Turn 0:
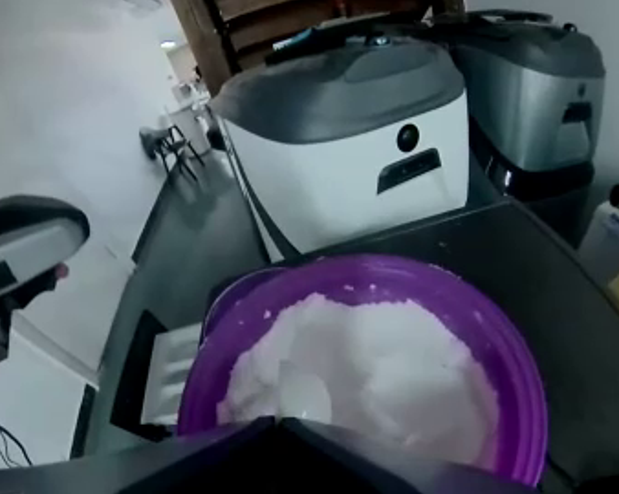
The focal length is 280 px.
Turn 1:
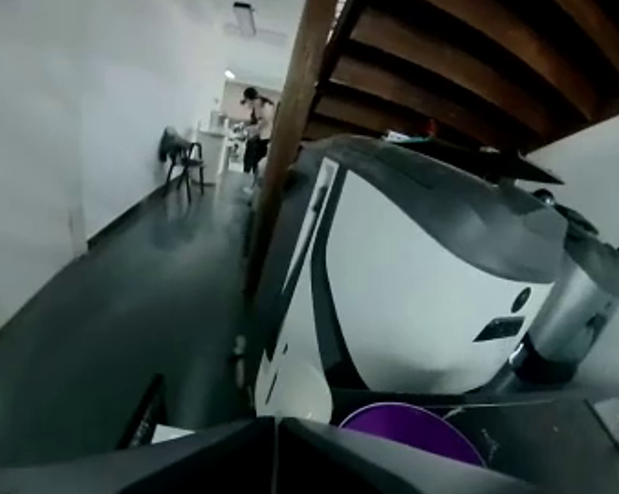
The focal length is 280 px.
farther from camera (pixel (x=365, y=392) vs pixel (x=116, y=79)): pixel (x=116, y=79)
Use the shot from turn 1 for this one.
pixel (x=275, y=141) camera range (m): 1.40
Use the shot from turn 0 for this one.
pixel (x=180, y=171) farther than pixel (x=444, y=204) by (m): 2.78
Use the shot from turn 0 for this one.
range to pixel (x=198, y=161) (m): 3.50
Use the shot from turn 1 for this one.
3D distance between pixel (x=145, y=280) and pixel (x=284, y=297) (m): 1.31
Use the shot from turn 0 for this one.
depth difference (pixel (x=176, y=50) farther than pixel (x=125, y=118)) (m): 1.12
